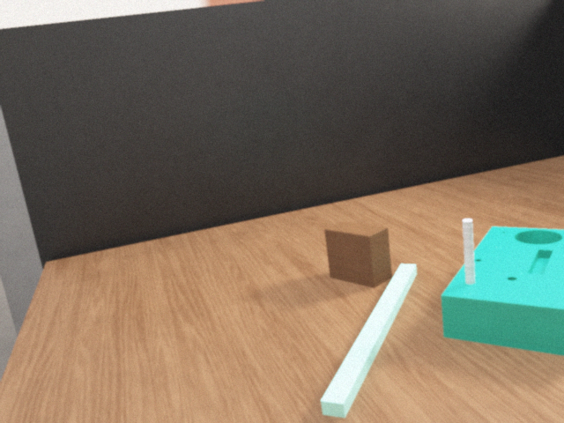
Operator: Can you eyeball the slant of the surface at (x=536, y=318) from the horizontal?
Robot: 90 deg
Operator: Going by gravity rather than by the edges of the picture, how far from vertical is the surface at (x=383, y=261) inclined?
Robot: 0 deg
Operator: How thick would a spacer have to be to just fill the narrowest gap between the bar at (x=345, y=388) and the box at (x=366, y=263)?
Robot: 0.8 centimetres
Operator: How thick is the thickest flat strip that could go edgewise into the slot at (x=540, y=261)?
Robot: 1.3 centimetres
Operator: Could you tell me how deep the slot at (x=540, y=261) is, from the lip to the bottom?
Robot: 0.9 centimetres
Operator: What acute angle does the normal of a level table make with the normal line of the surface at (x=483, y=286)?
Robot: 0 deg
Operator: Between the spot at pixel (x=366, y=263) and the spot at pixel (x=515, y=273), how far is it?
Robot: 16.2 centimetres
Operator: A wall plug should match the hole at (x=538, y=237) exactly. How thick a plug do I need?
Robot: 4.7 centimetres
